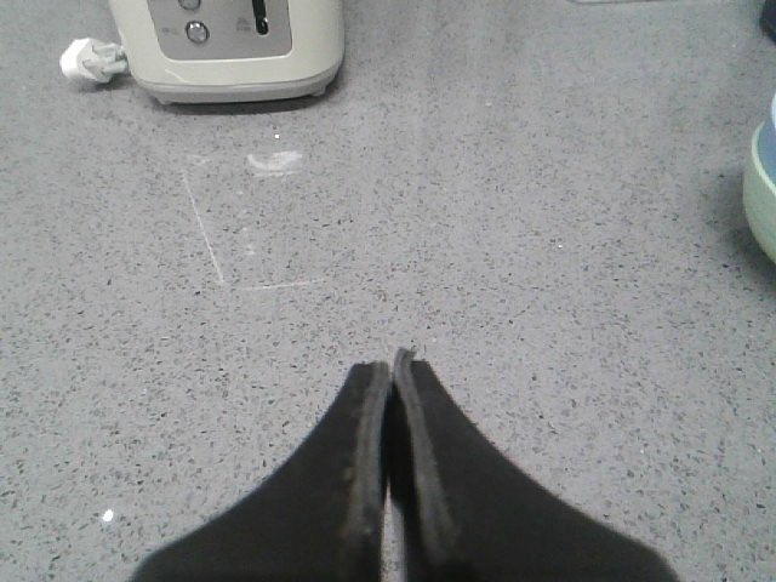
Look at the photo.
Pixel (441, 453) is 16 cm above the counter.
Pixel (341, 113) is 0 cm above the counter.
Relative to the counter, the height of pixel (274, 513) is 17 cm.
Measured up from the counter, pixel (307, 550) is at 17 cm.
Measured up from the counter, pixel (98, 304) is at 0 cm.
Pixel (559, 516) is 16 cm above the counter.
